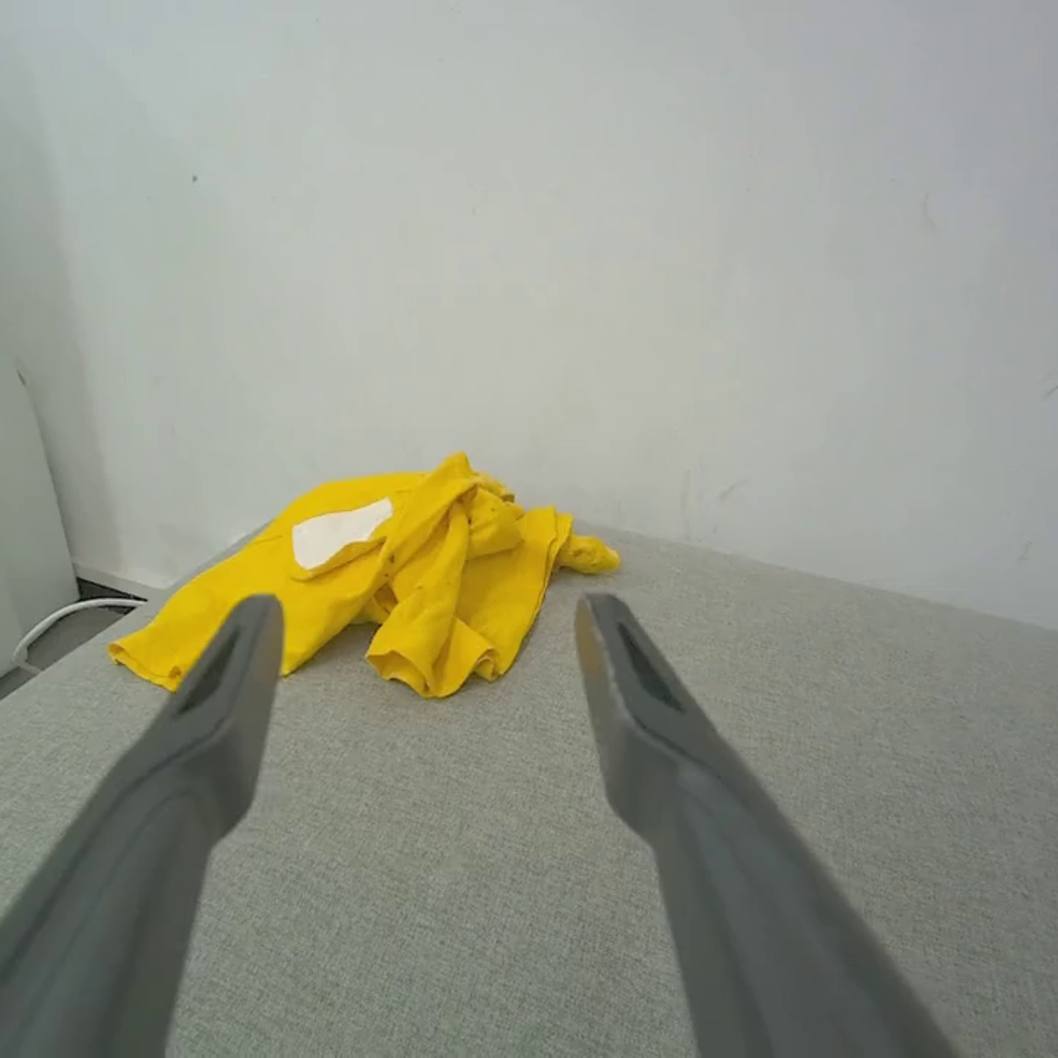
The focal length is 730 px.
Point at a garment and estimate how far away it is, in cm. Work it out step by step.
Location: (409, 553)
Opposite edges: (111, 651), (600, 541)
Span in pixels = √((600 - 111)² + (651 - 541)²) = 501 px
Actual span ≈ 28.2 cm
Distance from the camera = focal length × actual span / span in pixels = 730 × 28.2 / 501 = 41.1 cm
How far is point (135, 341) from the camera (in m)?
0.85
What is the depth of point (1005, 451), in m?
0.54
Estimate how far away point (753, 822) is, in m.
0.07
